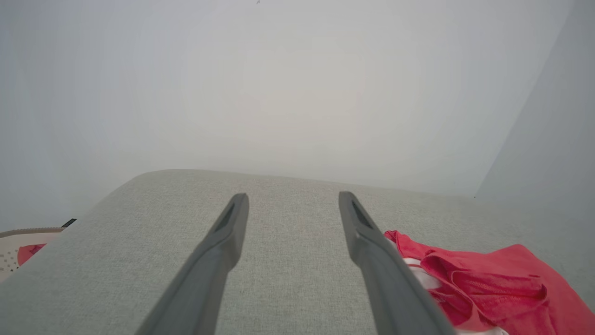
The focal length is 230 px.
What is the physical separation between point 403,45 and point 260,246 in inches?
21.59

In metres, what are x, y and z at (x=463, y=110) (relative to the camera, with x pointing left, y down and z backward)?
(-0.464, -0.136, -0.621)

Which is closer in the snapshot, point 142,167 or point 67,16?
point 67,16

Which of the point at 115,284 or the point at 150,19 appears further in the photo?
the point at 150,19

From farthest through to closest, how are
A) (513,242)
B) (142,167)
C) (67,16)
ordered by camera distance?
(142,167), (67,16), (513,242)

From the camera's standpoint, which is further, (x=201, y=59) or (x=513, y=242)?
(x=201, y=59)

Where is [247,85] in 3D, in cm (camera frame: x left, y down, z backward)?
(12.4, -18.6, -57.9)

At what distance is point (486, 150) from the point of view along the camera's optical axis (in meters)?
0.678

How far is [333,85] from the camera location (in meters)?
0.583

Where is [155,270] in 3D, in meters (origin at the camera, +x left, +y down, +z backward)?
(0.155, 0.124, -0.248)

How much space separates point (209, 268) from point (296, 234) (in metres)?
0.260

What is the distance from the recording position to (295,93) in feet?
1.938

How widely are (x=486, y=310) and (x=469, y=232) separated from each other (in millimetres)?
179

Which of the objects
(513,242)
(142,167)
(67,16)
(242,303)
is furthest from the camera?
(142,167)

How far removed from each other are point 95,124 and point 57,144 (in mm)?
156

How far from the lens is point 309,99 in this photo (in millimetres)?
599

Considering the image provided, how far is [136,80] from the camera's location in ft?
1.868

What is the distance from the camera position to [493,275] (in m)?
0.205

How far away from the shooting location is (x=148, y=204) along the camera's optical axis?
14.15 inches

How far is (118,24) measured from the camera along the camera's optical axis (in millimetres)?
504

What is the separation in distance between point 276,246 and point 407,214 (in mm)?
227

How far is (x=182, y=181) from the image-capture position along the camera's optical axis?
0.433 metres

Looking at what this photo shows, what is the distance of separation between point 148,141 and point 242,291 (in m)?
0.583
